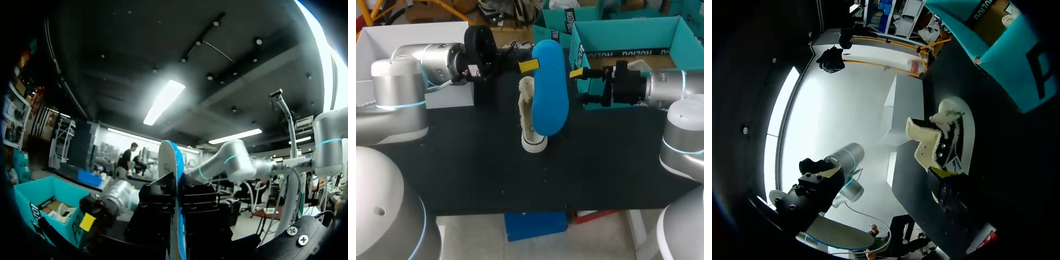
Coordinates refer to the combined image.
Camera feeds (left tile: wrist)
Q1. What is the depth value of the insole at pixel (177, 163)?
[a] 0.16 m [b] 0.08 m [c] 0.11 m [d] 0.23 m
A1. c

Q2. Distance between pixel (161, 186) and the insole at pixel (177, 163) please
[a] 0.02 m [b] 0.16 m [c] 0.03 m [d] 0.07 m
A2. c

Q3. Pixel (119, 135) is how far from the camera?
[a] 2.52 m [b] 1.46 m [c] 7.55 m [d] 4.37 m
A3. d

Q4. Could you work out the distance between pixel (171, 43) and pixel (133, 82)?
[a] 2.64 m [b] 1.31 m
A4. b

